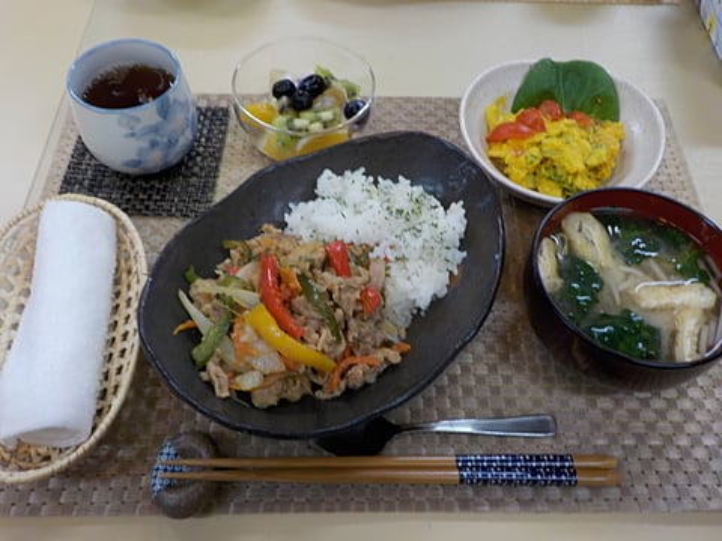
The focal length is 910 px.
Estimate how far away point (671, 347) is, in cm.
47.3
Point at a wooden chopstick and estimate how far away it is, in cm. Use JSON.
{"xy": [406, 469], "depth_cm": 46.2}
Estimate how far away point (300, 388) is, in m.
0.474
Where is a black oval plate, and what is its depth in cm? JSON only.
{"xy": [271, 208], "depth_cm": 54.0}
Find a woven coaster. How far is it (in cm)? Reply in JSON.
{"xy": [161, 185], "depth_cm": 58.4}
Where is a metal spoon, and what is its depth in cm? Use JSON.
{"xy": [388, 429], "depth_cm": 47.7}
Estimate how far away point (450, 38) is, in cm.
70.5
